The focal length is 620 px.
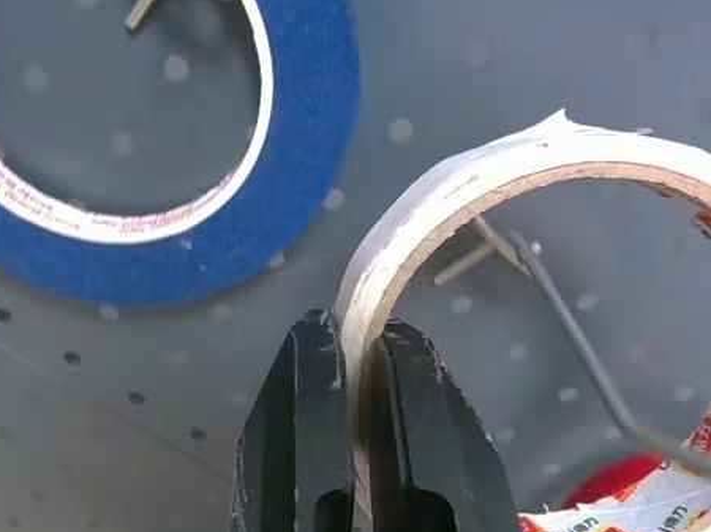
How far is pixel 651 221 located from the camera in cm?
17.6

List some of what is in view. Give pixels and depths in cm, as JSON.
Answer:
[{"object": "white tape", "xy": [575, 332], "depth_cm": 19.5}]

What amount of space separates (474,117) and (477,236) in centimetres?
3.3

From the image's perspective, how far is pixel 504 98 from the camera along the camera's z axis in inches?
6.25

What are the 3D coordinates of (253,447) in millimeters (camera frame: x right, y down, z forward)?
(-15, 26, 87)

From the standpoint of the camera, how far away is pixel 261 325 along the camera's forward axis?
192 mm

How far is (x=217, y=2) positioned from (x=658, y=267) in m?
0.137

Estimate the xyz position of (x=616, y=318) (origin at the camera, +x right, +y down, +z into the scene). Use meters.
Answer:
(0.077, 0.016, 0.192)

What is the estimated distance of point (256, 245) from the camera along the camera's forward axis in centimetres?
16.8

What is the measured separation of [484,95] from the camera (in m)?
0.158

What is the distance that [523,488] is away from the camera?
0.229 metres

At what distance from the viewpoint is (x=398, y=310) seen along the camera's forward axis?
19.0 centimetres

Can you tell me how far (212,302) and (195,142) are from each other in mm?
51

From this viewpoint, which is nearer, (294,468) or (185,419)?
(294,468)

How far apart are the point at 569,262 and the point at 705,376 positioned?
0.065 metres

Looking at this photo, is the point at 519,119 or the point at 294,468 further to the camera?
the point at 519,119

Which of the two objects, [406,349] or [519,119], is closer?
[406,349]

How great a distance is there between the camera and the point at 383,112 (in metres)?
0.159
